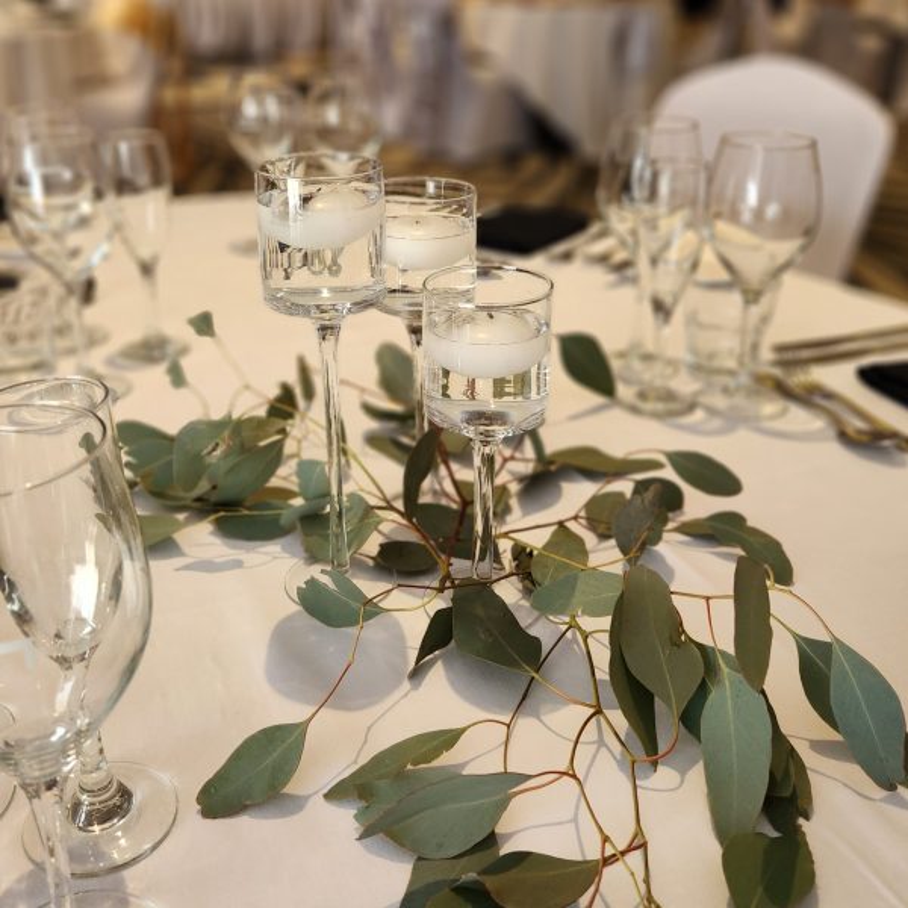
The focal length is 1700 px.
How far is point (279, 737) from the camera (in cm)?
91.2
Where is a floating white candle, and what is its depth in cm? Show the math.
Location: (321, 218)
Opposite edges: (259, 224), (383, 214)
Span in the image = √((383 − 259)² + (224 − 214)²) = 124 px
Physical span ≈ 7.2 cm
Distance from the camera = focal length × physical span / span in the image = 1700 × 7.2 / 124 = 98.7 cm
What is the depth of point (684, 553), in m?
1.127
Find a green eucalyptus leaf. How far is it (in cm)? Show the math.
Location: (736, 754)
Opposite edges: (736, 672), (736, 834)
Span in the image = 834 − 672 = 162 px
Physical span ≈ 8.4 cm
Distance from the camera = focal length × physical span / span in the image = 1700 × 8.4 / 162 = 88.1 cm
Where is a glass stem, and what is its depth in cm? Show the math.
Location: (335, 441)
Opposite edges: (326, 323), (344, 571)
Span in the image = √((344 − 326)² + (571 − 323)²) = 249 px
Physical span ≈ 15.3 cm
Distance from the camera = focal length × physical span / span in the image = 1700 × 15.3 / 249 = 104.5 cm
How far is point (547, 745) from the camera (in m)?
0.942
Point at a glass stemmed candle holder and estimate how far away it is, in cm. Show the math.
Location: (323, 268)
Opposite edges: (317, 153), (341, 568)
Span in the image = √((341 − 317)² + (568 − 153)²) = 416 px
Physical span ≈ 24.4 cm
Distance from the camera = focal length × physical span / span in the image = 1700 × 24.4 / 416 = 99.7 cm
